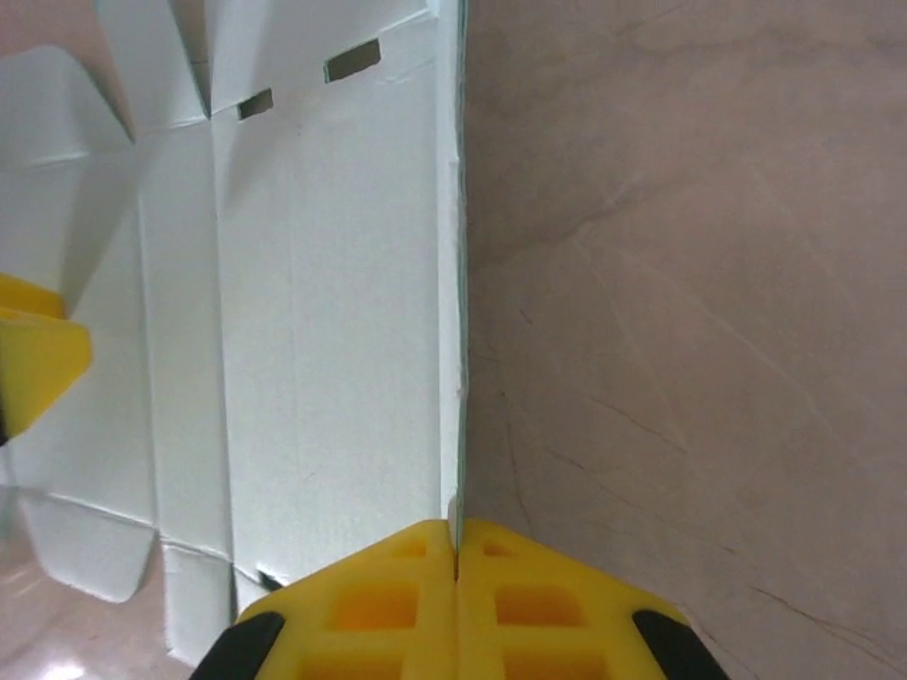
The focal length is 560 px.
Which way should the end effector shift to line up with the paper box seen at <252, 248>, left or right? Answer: left
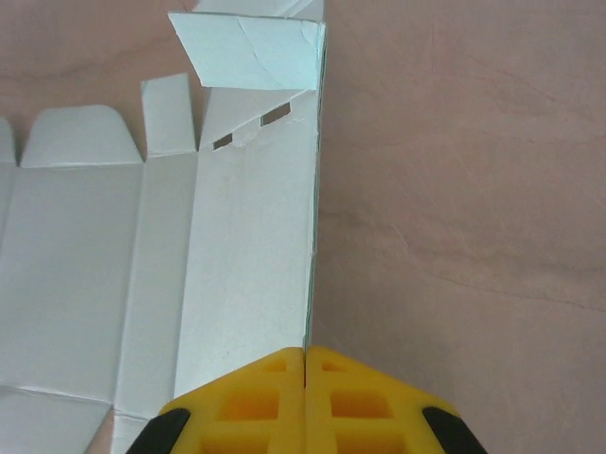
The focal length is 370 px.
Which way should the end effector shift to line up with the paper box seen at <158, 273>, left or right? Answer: left
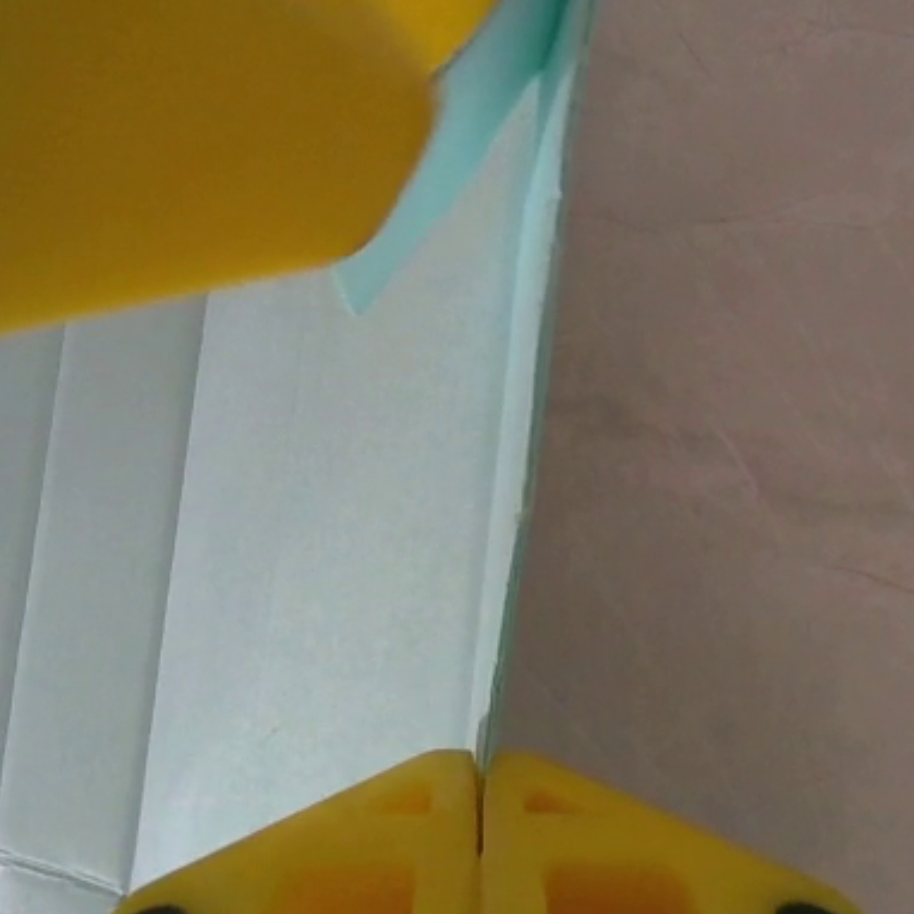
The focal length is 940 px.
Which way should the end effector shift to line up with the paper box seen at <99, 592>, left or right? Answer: left
